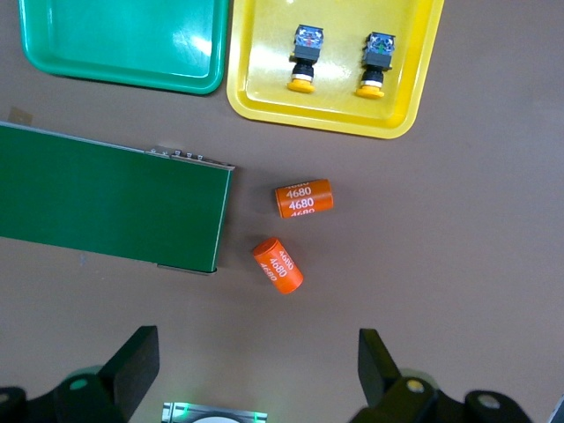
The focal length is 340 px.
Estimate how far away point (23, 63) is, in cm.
45.7
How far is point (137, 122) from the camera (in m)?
0.486
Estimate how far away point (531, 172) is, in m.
0.538
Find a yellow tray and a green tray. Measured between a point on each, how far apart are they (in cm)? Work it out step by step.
Yellow tray: at (335, 114), depth ≈ 49.3 cm
Green tray: at (124, 40), depth ≈ 45.4 cm
Gap in the image plane ≈ 30.2 cm
Depth gap = 49.3 − 45.4 = 3.9 cm
Straight-line distance = √(gap in the image plane² + depth gap²) = √(30.2² + 3.9²) = 30.5 cm
